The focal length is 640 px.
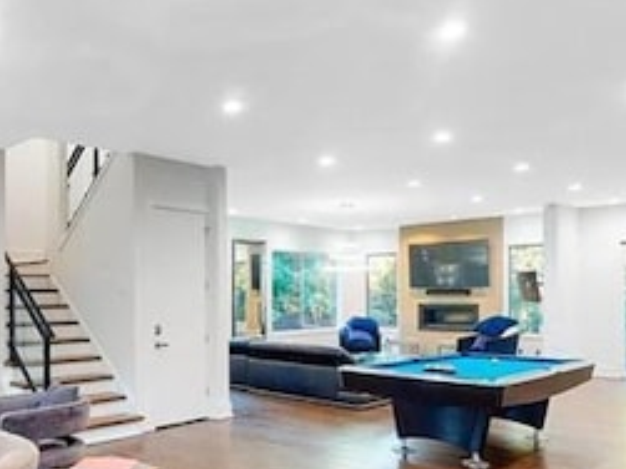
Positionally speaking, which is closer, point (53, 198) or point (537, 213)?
point (53, 198)

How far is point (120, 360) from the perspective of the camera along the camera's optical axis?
657 centimetres

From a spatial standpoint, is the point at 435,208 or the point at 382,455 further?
the point at 435,208

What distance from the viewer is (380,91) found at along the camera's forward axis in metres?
5.22

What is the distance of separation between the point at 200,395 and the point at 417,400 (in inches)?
114

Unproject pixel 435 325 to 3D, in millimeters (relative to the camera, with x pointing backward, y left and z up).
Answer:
(-13341, -2308, -1877)

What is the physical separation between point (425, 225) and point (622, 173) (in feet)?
16.6

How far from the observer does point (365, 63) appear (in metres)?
4.58

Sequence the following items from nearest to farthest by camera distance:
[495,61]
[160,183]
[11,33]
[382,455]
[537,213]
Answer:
[11,33], [495,61], [382,455], [160,183], [537,213]

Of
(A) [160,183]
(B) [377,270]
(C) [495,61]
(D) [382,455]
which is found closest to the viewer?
(C) [495,61]

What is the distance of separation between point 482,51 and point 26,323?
530cm

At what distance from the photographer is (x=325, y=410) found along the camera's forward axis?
782 cm

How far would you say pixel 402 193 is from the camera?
10.4 meters

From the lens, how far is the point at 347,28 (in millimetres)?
3975

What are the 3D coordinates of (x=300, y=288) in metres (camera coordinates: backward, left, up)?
(-13.89, 0.36, -1.19)

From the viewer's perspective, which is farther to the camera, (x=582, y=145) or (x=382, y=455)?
(x=582, y=145)

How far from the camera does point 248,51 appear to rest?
13.8 feet

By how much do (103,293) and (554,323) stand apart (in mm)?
8196

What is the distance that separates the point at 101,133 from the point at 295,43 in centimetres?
258

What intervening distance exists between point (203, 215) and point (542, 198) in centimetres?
612

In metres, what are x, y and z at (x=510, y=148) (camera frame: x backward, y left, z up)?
(-7.54, -2.00, 0.86)

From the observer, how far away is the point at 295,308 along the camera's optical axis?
1366 cm

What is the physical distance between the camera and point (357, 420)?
7.27 m
